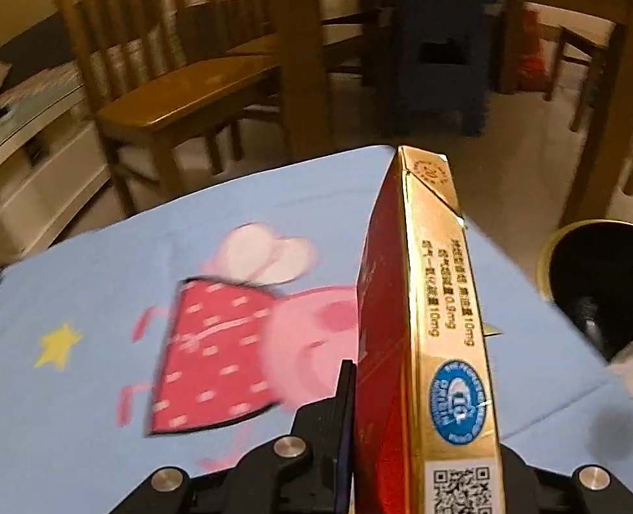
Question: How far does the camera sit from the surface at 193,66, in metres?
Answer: 1.036 metres

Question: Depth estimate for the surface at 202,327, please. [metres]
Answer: 0.263 metres

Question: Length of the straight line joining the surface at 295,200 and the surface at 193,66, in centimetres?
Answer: 91.5 centimetres

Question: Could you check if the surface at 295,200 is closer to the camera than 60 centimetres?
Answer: yep

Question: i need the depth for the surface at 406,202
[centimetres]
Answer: 9.0 centimetres

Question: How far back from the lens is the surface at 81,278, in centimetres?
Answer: 32.8 centimetres

